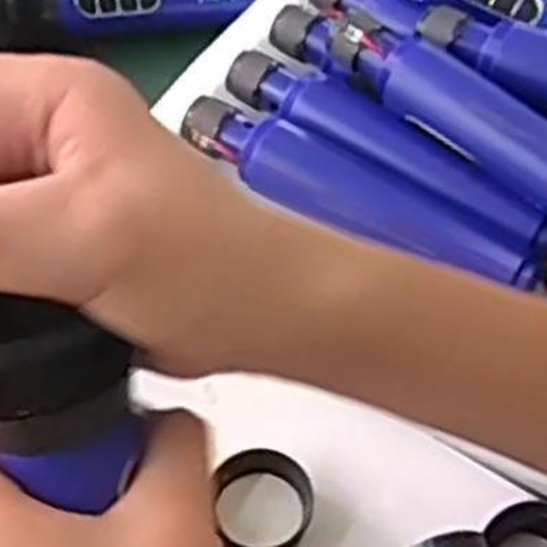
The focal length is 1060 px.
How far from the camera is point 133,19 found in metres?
0.644

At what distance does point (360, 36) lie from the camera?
527 millimetres

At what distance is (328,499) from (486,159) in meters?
0.173

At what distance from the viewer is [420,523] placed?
458 mm

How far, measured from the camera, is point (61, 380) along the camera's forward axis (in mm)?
260

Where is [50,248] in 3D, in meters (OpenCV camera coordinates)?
(-0.050, -0.006, 0.235)

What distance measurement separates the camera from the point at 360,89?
1.795 feet

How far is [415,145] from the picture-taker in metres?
0.525

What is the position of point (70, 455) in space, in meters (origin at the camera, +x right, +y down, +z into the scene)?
(-0.051, 0.046, 0.268)

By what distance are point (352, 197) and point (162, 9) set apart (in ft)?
0.710

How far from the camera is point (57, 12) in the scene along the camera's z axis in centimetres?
63.9

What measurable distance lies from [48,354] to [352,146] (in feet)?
0.981

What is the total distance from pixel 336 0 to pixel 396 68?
11.5cm

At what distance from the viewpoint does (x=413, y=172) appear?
20.48 inches

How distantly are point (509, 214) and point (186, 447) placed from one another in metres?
0.267

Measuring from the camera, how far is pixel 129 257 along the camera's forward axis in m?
0.241

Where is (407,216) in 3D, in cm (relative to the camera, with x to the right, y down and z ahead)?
(6.3, -2.7, 49.9)
